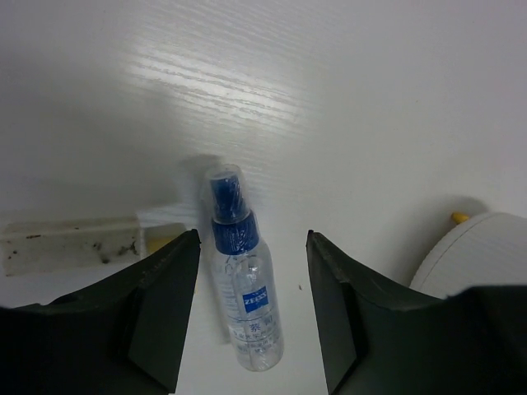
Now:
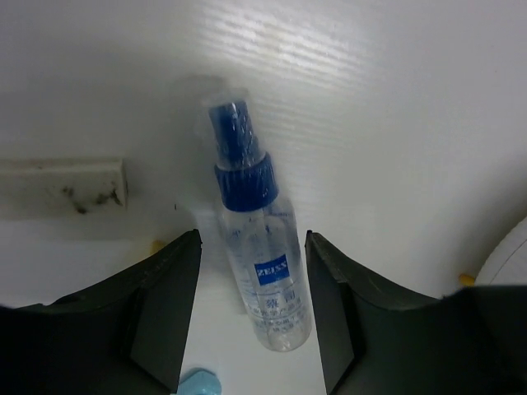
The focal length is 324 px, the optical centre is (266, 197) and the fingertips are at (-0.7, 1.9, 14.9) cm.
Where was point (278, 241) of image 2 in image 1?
[260, 276]
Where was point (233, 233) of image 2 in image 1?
[224, 271]
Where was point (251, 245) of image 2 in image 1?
[239, 280]
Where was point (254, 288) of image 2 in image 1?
[241, 315]
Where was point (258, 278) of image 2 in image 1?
[245, 306]
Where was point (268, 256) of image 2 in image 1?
[251, 288]
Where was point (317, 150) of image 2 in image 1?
[286, 204]
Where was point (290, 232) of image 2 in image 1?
[268, 269]
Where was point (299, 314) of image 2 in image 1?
[275, 336]
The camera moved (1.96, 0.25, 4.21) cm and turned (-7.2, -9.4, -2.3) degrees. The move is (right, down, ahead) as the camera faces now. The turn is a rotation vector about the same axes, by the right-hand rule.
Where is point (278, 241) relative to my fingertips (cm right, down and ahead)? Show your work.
In image 1: (260, 276)
Lens distortion: small
Without the rotation = (260, 276) rotated by (7.2, 9.4, 2.3) degrees = (311, 235)
Parallax in x = 311 − 278 = 33 px
Pixels from centre = 311 − 266 = 45 px
Depth = (focal length × move right − pixels from centre × move ahead) ÷ parallax = (324 × 1.96 − 45 × 4.21) ÷ 33 = (635.04 − 189.45) ÷ 33 = 445.59 ÷ 33 = 13.5 cm
Right of the camera = (x − centre x) × depth ÷ focal length = (278 − 266) × 13.5 ÷ 324 = 0.5 cm
Down from the camera = (y − centre y) × depth ÷ focal length = (241 − 197) × 13.5 ÷ 324 = 1.8 cm
From the fingertips = (right, down, depth) − fingertips = (0.5, 1.8, 13.5) − (-0.7, 1.9, 14.9) = (1.2, -0.1, -1.4) cm
Is that point where the fingertips would close? maybe
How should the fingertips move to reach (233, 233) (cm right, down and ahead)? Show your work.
In image 1: (224, 271)
Lens distortion: small
Without the rotation = (224, 271) rotated by (7.2, 9.4, 2.3) degrees = (276, 228)
Parallax in x = 276 − 233 = 43 px
Pixels from centre = 276 − 266 = 10 px
Depth = (focal length × move right − pixels from centre × move ahead) ÷ parallax = (324 × 1.96 − 10 × 4.21) ÷ 43 = (635.04 − 42.1) ÷ 43 = 592.94 ÷ 43 = 13.8 cm
Right of the camera = (x − centre x) × depth ÷ focal length = (233 − 266) × 13.8 ÷ 324 = -1.4 cm
Down from the camera = (y − centre y) × depth ÷ focal length = (233 − 197) × 13.8 ÷ 324 = 1.5 cm
From the fingertips = (right, down, depth) − fingertips = (-1.4, 1.5, 13.8) − (-0.7, 1.9, 14.9) = (-0.7, -0.4, -1.1) cm
Is that point where the fingertips would close? maybe
